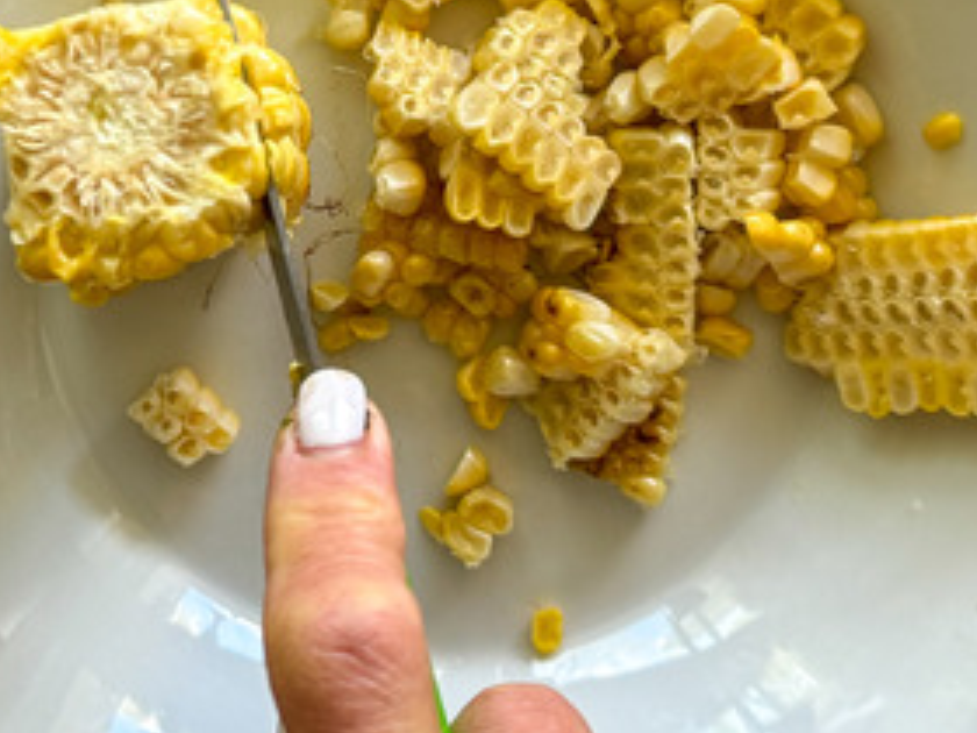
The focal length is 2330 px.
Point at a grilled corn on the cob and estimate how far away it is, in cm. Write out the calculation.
Pixel: (137, 137)
Edges: (12, 169), (301, 99)
Span in pixels = √((301 - 12)² + (169 - 99)²) = 297 px
True span ≈ 4.8 cm
Distance from the camera = focal length × true span / span in pixels = 2330 × 4.8 / 297 = 37.7 cm
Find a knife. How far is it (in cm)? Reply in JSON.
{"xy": [273, 218], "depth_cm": 38.0}
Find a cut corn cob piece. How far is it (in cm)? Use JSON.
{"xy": [964, 315], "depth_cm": 38.8}
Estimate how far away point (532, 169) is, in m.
0.386
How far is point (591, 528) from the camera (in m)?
0.409
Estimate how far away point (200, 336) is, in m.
0.411
